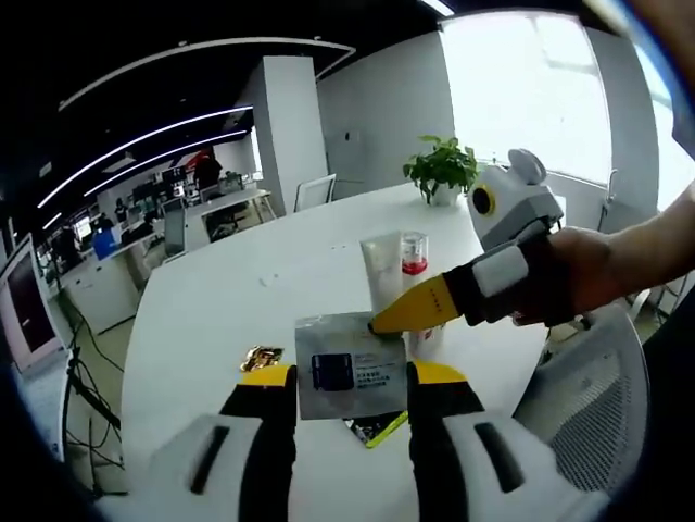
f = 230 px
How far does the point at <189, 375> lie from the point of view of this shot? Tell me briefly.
The camera is 30.5 cm from the point at <189, 375>.

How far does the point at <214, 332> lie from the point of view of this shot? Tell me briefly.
The camera is 41.4 cm from the point at <214, 332>.

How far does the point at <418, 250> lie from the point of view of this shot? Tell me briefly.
The camera is 31.2 cm from the point at <418, 250>.

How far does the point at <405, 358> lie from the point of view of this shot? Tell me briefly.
The camera is 12.5 cm from the point at <405, 358>.

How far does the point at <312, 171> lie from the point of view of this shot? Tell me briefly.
The camera is 291.5 cm from the point at <312, 171>.

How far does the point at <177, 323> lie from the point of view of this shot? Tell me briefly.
The camera is 44.2 cm from the point at <177, 323>.

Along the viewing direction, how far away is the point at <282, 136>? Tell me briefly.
Around 247.9 cm.

